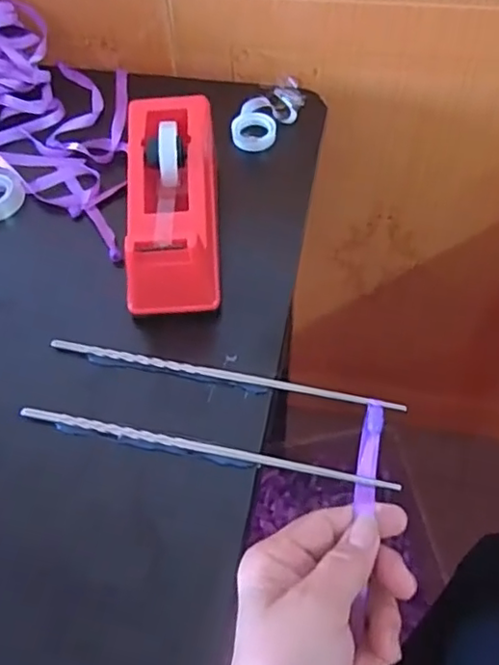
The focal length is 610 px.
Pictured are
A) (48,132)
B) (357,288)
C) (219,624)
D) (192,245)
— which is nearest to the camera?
(219,624)

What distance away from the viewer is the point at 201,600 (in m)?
0.320

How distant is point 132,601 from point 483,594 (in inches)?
15.99

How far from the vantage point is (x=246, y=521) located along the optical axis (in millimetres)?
340

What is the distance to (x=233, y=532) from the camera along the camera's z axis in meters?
0.337

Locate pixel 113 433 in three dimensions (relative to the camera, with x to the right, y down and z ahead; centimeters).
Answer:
(-8.1, 5.9, 36.8)

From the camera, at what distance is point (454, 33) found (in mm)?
516

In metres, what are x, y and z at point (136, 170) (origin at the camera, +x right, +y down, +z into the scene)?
(-0.076, -0.109, 0.402)

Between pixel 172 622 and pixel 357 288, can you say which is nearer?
pixel 172 622

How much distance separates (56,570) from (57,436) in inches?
2.94

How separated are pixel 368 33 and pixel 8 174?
333 mm

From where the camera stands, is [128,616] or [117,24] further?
[117,24]

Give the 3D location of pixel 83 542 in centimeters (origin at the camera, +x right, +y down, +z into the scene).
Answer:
(-9.0, 11.2, 33.8)

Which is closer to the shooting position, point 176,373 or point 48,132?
point 176,373

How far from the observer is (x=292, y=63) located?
56.2 cm

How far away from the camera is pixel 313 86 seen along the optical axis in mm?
577

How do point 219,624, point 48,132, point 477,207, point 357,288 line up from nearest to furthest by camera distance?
point 219,624, point 48,132, point 477,207, point 357,288

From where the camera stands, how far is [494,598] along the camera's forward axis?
59.0 cm

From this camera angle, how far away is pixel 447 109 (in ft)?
1.896

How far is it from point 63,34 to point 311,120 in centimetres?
26.9

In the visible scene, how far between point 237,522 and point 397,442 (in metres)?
0.742

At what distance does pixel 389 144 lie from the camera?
62.1 centimetres

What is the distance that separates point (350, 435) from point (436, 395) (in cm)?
15.6
